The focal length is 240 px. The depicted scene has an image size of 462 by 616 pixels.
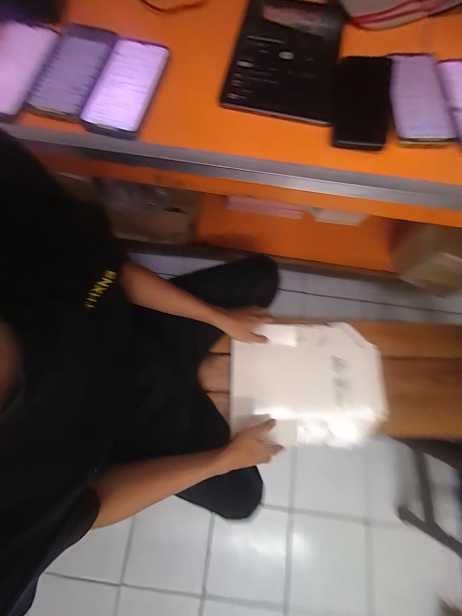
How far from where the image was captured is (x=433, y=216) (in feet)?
1.13

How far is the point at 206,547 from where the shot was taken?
37.01 inches

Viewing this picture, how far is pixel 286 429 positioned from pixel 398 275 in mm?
696

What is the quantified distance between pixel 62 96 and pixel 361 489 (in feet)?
4.54

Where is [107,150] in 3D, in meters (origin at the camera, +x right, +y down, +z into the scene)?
(-0.166, -0.211, 0.319)

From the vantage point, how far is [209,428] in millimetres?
541

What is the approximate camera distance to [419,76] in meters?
0.36

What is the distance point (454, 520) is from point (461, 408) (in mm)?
705

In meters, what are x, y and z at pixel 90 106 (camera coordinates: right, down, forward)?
(-0.189, -0.272, 0.320)

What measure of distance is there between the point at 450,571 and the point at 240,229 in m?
1.54

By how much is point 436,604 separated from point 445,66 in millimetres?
1684

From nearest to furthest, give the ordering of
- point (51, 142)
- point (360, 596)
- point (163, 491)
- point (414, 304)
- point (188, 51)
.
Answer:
point (51, 142) < point (163, 491) < point (188, 51) < point (360, 596) < point (414, 304)

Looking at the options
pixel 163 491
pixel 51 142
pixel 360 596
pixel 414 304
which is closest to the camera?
pixel 51 142

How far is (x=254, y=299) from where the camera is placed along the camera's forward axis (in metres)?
0.58

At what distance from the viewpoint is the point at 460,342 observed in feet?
2.10

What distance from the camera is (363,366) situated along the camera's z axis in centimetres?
60.9

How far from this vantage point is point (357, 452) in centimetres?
97.4

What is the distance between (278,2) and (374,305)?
1118mm

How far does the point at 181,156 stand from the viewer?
0.32 metres

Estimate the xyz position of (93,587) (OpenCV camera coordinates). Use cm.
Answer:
(-62.9, 128.4, 109.1)

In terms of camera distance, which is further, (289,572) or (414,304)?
(414,304)

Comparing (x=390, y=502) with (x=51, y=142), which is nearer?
(x=51, y=142)

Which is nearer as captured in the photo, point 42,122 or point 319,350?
point 42,122
